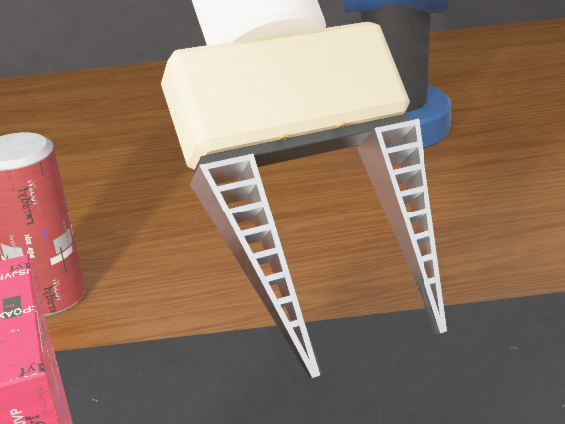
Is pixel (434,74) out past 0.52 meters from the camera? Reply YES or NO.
YES

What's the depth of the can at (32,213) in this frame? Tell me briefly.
Depth: 0.58 meters.

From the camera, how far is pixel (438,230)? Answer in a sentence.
It's 0.70 meters away.

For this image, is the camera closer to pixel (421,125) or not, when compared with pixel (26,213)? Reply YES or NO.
NO

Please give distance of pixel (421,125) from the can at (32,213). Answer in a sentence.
It's about 0.41 meters.

